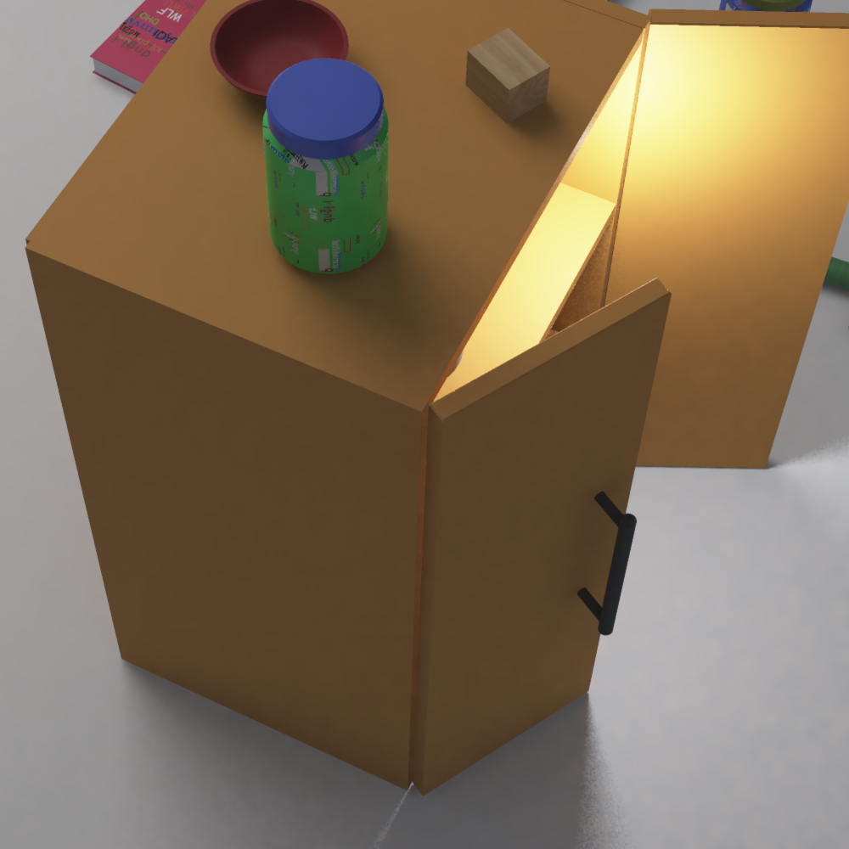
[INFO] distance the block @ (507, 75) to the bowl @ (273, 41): 0.5 feet.
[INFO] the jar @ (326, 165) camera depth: 3.5 feet.
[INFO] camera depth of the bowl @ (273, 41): 4.1 feet.
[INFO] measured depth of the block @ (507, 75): 4.0 feet.
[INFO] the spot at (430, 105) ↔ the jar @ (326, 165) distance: 0.6 feet.
